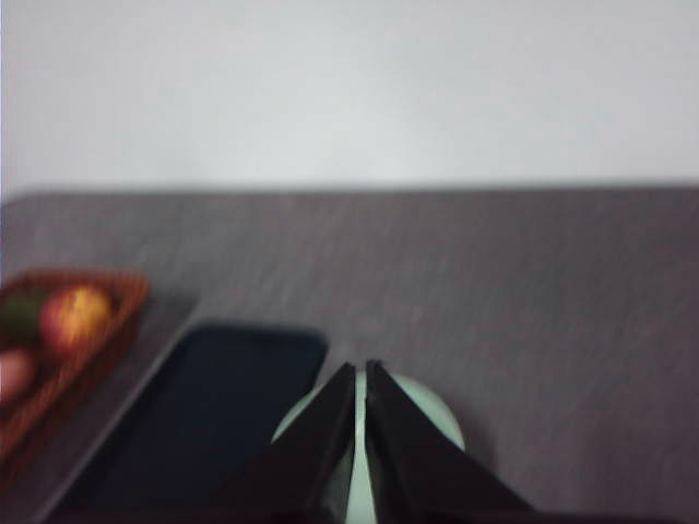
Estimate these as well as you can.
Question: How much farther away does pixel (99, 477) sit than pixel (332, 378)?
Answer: About 0.297 m.

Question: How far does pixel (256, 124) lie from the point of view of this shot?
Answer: About 0.738 m.

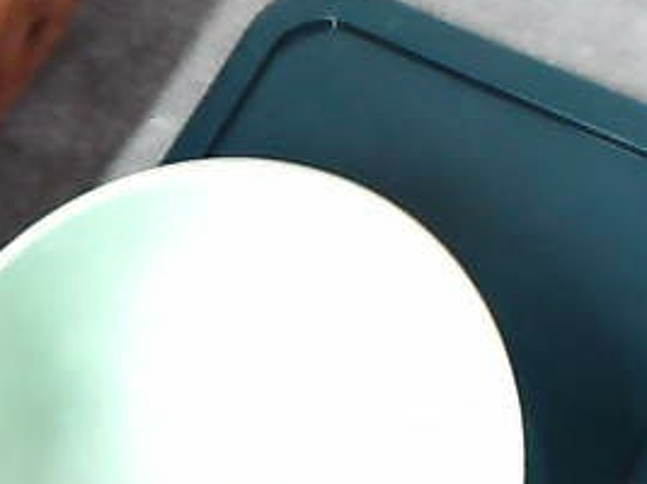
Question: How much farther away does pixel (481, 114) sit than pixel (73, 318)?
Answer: About 0.042 m.

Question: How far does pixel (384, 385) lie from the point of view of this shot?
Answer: About 0.253 m.

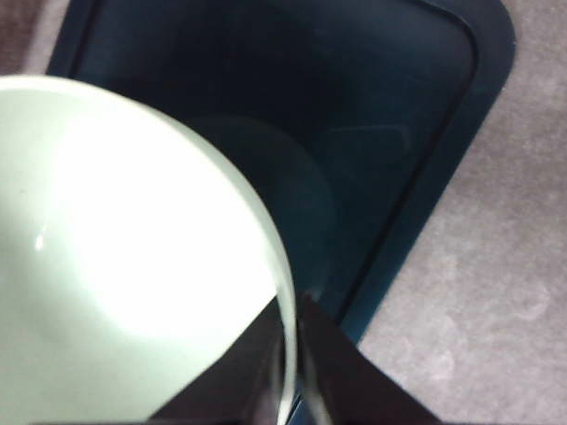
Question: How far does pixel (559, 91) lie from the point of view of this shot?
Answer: About 0.143 m.

